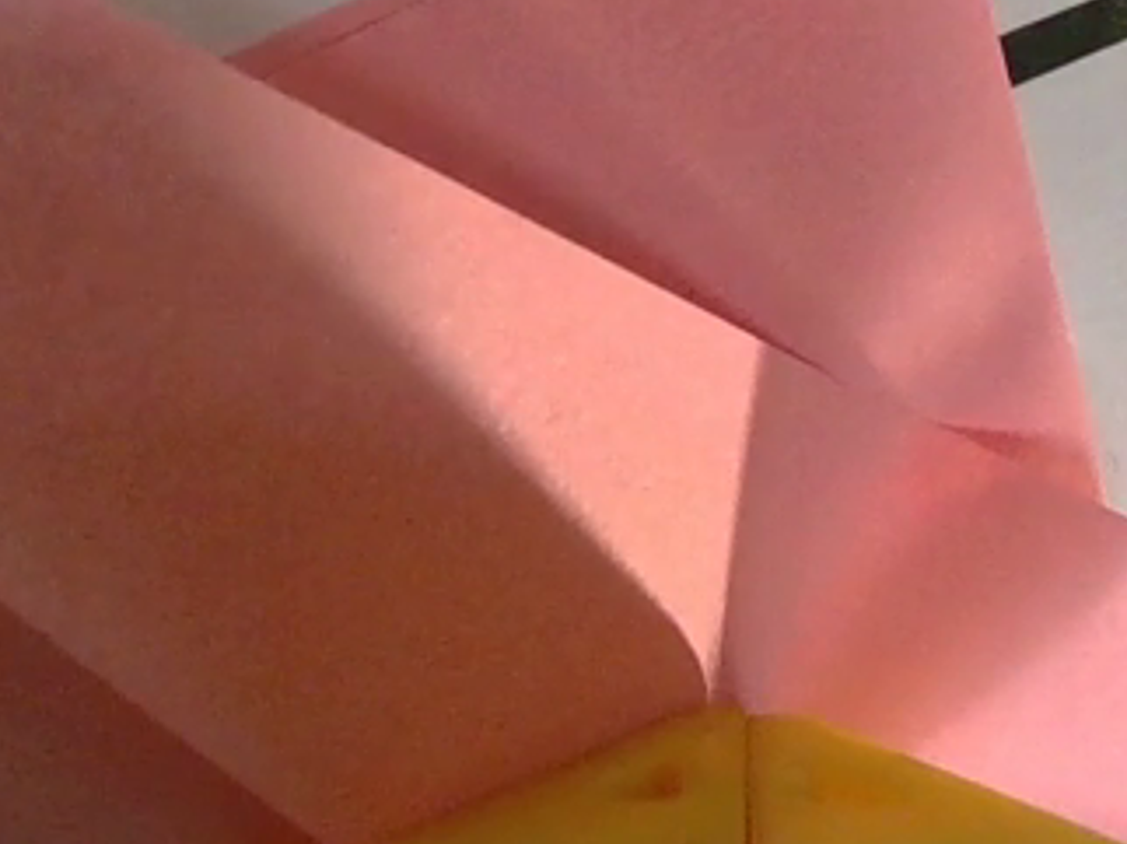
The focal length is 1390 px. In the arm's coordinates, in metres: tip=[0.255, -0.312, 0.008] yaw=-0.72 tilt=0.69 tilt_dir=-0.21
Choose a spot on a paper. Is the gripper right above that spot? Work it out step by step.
Paper: pixel (516, 386)
Spot straight below the gripper: (721, 781)
Offset right in the picture ~ -0.018 m
Offset up in the picture ~ 0.031 m
Picture right, in the arm's axes = (cos(yaw), sin(yaw)) = (cos(-0.72), sin(-0.72)) = (0.752, -0.659)
Picture up, in the arm's axes = (-sin(yaw), cos(yaw)) = (0.659, 0.752)
Move = offset right * picture right + offset up * picture up = -0.018 * (0.752, -0.659) + 0.031 * (0.659, 0.752) = (0.007, 0.035) m
New position = tip + move = (0.255, -0.312) + (0.007, 0.035) = (0.262, -0.277) m
Length of the move = sqrt(0.007**2 + 0.035**2) = 0.036 m
Lined up (within 0.02 m)? 0.036 >= 0.02, so no
